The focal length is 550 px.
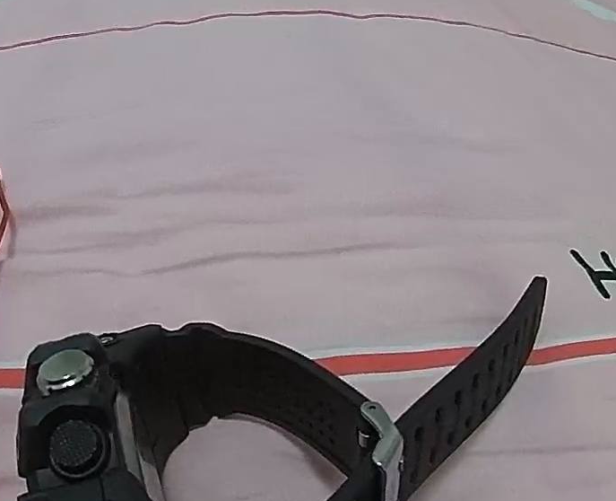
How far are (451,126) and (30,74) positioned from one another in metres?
0.201

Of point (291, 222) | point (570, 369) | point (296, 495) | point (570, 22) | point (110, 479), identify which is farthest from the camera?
point (570, 22)

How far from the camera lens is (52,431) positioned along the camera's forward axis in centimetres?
8.1

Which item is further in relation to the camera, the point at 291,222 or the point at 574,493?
the point at 291,222

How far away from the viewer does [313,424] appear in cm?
11.1

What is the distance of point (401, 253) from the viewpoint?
16.2 centimetres

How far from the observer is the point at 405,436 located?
0.102 metres

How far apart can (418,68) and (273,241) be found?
0.152 metres

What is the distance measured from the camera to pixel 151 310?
13.9 cm

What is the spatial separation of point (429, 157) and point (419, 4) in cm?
20.3

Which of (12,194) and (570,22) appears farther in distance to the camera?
(570,22)

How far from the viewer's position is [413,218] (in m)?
0.175

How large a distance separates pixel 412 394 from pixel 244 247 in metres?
0.064

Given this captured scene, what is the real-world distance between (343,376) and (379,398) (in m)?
0.010

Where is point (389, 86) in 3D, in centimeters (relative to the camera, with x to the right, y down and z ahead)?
(3.9, -7.6, 24.4)

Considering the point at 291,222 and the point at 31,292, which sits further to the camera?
the point at 291,222

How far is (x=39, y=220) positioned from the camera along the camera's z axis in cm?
16.2

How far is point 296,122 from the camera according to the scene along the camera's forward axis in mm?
212

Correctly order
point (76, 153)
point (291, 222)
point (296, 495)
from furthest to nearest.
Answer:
1. point (76, 153)
2. point (291, 222)
3. point (296, 495)

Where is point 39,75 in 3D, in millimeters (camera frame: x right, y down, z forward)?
(-129, -94, 244)

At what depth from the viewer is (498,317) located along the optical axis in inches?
5.80

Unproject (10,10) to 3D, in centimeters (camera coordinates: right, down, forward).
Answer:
(-20.5, -18.9, 33.6)

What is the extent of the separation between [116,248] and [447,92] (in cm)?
17.0
